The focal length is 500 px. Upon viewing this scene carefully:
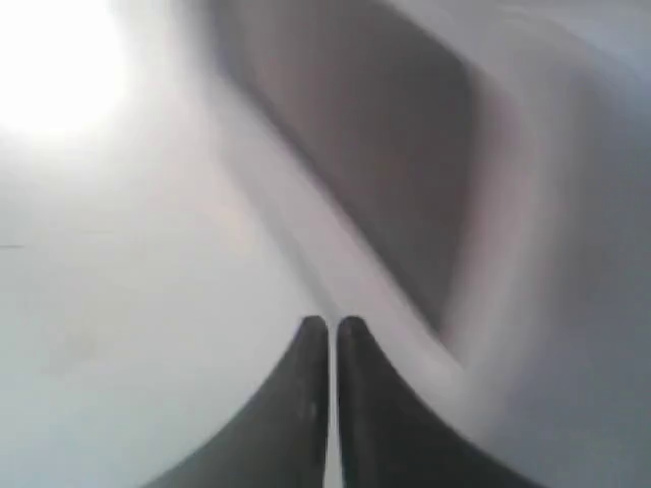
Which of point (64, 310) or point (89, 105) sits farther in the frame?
point (89, 105)

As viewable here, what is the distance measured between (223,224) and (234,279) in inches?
1.81

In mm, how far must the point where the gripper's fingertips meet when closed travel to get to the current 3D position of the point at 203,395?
157

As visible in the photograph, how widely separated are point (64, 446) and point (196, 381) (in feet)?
0.206

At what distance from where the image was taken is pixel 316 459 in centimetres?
6.6

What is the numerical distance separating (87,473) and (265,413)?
0.187m

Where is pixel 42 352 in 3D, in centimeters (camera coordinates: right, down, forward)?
(-13.9, 6.3, 24.9)

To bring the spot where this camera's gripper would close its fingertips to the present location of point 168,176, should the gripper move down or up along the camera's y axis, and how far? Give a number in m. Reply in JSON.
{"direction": "up", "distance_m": 0.066}

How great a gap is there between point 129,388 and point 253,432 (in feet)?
0.666

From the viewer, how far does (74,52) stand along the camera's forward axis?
0.427 metres

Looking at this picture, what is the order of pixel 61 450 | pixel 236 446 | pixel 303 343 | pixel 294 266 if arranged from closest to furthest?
pixel 236 446 < pixel 303 343 < pixel 61 450 < pixel 294 266

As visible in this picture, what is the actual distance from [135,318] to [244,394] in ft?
0.239

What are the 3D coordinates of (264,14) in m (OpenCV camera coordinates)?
(-0.034, -0.122, 0.293)

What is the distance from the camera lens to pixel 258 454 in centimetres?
6.4

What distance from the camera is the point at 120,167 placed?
35.0 cm

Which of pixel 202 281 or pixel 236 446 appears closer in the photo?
pixel 236 446

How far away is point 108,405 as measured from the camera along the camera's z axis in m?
0.239

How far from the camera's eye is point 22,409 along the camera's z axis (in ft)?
0.751

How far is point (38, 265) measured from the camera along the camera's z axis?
0.924 feet

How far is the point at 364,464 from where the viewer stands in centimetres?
6.3

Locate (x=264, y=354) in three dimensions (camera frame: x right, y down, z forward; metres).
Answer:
(-0.033, 0.072, 0.279)

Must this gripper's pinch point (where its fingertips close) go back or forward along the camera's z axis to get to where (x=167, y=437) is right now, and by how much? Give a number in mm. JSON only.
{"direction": "forward", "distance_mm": 116}

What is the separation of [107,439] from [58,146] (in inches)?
8.27

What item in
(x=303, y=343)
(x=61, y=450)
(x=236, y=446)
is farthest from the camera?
(x=61, y=450)

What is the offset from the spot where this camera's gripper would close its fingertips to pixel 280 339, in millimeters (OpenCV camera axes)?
(-25, 34, 168)

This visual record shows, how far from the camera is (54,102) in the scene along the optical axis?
37.8 cm
